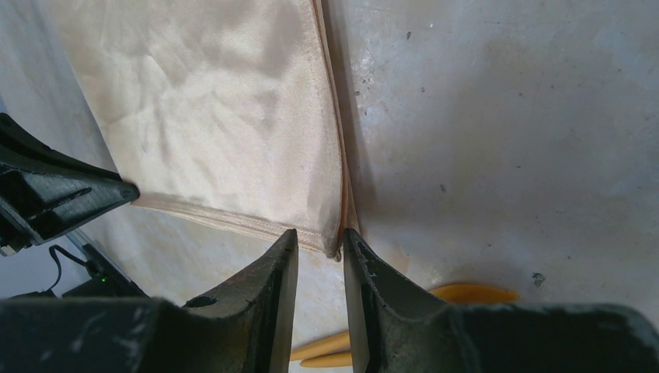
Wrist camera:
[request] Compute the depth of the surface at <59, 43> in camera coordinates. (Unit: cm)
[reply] Roughly 29.9 centimetres from the viewpoint.
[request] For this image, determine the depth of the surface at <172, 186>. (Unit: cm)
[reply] The surface at <172, 186> sits about 26.1 centimetres away.
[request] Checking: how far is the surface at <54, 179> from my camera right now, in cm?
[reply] 26.7 centimetres from the camera.
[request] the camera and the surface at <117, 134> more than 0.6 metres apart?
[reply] no
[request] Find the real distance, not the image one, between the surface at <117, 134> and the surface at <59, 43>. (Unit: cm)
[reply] Just about 10.9 centimetres.
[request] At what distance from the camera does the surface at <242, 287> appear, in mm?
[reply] That's 84 millimetres.
